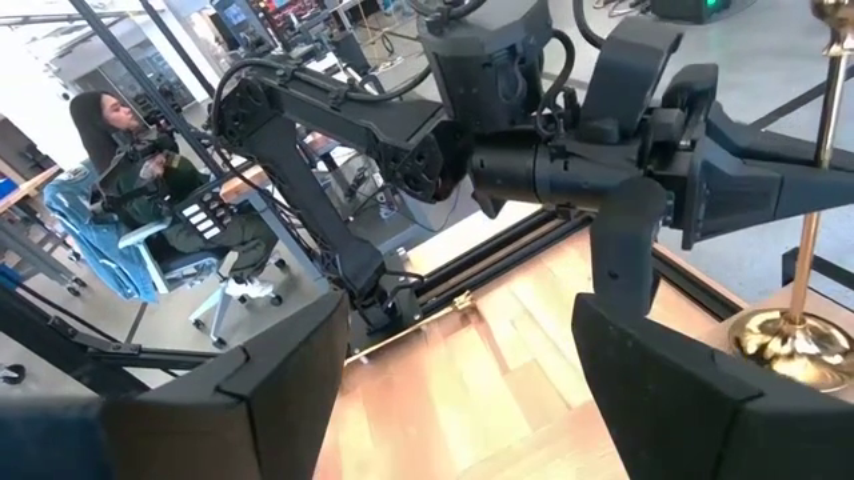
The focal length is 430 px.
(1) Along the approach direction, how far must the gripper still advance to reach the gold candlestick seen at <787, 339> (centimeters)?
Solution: 14.4 cm
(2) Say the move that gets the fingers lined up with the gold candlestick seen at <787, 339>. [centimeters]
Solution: Right by 22.6 cm and down by 10.5 cm
